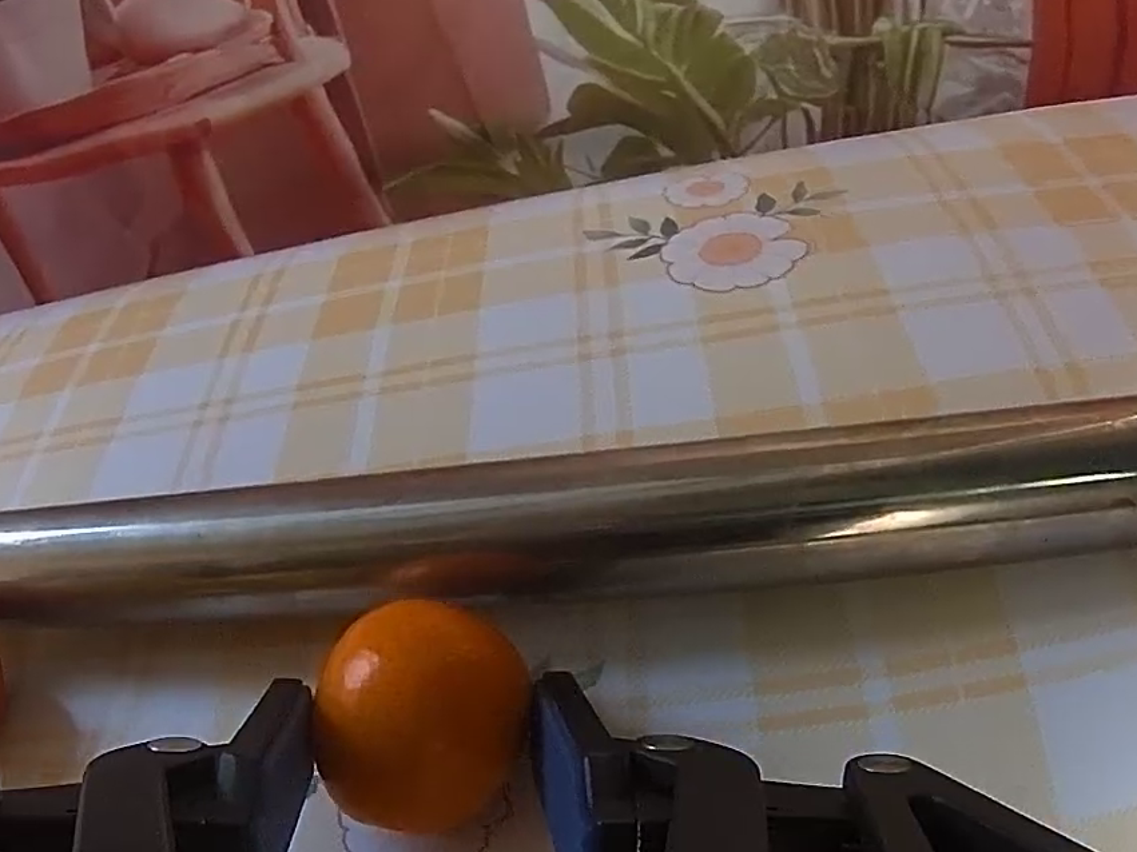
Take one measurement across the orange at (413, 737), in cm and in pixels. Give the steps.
Physical size ~ 3.3 cm
Opposite edges: (391, 828), (446, 605)
Size in the image = sqrt((446 - 391)**2 + (828 - 605)**2) = 230 px
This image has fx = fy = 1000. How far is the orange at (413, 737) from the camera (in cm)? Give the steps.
Distance from the camera = focal length * physical size / size in the image = 1000 * 3.3 / 230 = 14.3 cm
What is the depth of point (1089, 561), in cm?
15.5
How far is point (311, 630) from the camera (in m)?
0.202
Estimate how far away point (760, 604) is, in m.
0.175
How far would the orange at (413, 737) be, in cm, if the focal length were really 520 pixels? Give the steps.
Distance from the camera = focal length * physical size / size in the image = 520 * 3.3 / 230 = 7.5 cm
